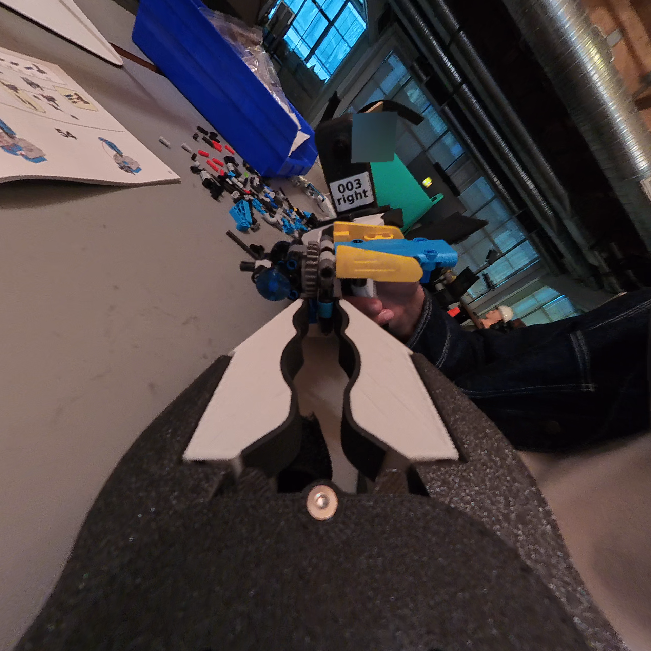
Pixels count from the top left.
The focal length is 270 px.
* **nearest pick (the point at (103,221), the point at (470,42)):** point at (103,221)
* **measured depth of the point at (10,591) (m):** 0.08
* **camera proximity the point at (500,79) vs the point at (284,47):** point at (500,79)
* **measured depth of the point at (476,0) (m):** 3.26
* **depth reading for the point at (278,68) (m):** 4.61
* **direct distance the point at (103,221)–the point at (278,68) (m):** 6.19
